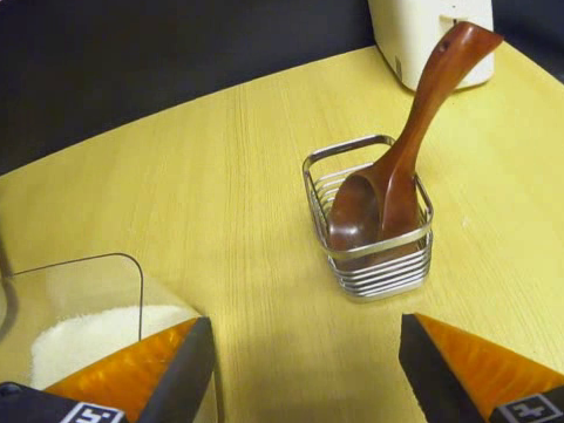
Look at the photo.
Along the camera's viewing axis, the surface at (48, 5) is 34.5 centimeters out.
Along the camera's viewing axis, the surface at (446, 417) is 9.3 centimeters out.
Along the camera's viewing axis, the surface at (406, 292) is 28.9 centimeters out.
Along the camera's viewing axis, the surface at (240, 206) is 41.1 centimeters out.
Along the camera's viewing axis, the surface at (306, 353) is 28.4 centimeters out.
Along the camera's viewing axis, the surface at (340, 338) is 28.4 centimeters out.
